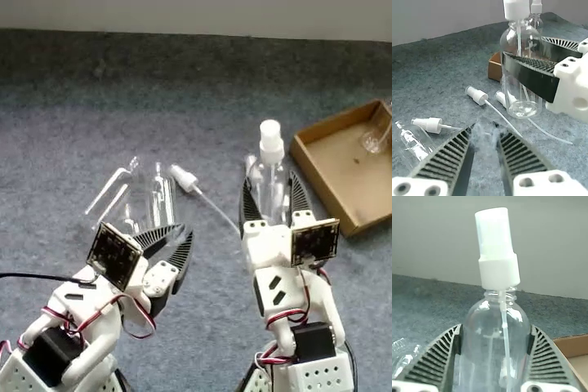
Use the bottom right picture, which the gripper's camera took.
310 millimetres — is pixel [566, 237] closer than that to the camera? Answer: no
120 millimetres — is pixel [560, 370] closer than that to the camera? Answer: yes
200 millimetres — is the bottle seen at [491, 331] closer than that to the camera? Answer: yes
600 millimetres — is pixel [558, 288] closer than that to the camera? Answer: yes
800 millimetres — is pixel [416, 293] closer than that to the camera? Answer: yes
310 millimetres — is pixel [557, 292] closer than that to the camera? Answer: no
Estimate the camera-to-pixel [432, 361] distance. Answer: 87 millimetres
